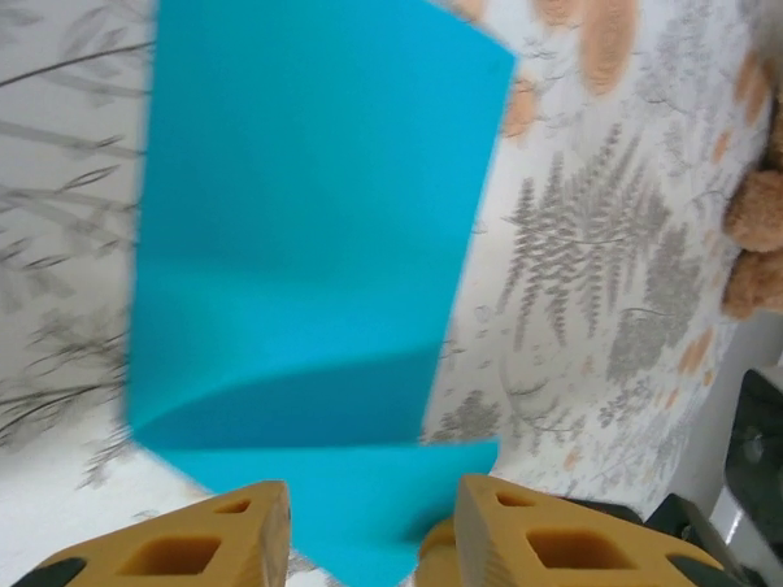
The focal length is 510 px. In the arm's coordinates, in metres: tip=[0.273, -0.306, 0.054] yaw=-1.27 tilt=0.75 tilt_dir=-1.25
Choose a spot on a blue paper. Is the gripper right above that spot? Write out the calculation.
Blue paper: at (322, 130)
Spot straight below the gripper: (246, 403)
Error right in the image ~ 0.027 m
Error up in the image ~ 0.061 m
Image right, in the arm's axes = (cos(yaw), sin(yaw)) = (cos(-1.27), sin(-1.27)) = (0.296, -0.955)
Image up, in the arm's axes = (-sin(yaw), cos(yaw)) = (0.955, 0.296)
Move = error right * image right + error up * image up = 0.027 * (0.296, -0.955) + 0.061 * (0.955, 0.296) = (0.066, -0.008) m
Goal = tip + move = (0.273, -0.306) + (0.066, -0.008) = (0.339, -0.314) m
Distance to move = sqrt(0.066**2 + (-0.008)**2) = 0.066 m
Lined up (within 0.02 m)? 0.066 >= 0.02, so no
